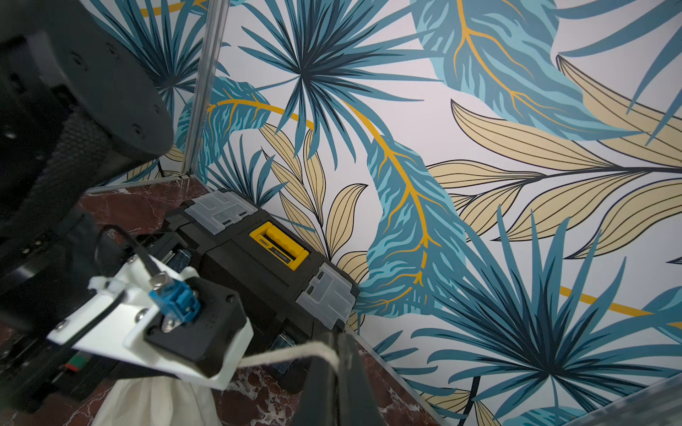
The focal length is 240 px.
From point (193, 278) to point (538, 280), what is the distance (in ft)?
1.959

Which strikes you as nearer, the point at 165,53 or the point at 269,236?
the point at 269,236

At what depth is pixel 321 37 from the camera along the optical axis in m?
0.560

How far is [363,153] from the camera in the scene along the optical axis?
57.7 centimetres

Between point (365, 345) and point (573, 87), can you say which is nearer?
point (573, 87)

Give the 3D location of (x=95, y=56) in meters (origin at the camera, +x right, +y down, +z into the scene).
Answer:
(-0.099, -0.059, 0.098)

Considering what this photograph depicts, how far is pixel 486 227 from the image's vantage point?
494 millimetres

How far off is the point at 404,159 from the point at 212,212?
0.424 metres

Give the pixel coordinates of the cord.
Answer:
(280, 356)

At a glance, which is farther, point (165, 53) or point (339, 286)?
point (165, 53)

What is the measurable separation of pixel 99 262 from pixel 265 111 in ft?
2.009

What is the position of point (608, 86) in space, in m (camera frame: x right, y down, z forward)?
(0.432, -0.182, 0.378)

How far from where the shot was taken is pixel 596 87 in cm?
38.4

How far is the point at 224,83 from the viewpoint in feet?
2.350

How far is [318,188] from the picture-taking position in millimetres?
653

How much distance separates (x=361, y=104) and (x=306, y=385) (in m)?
0.562

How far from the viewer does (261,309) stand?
426 mm

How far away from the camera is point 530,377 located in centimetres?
51.5
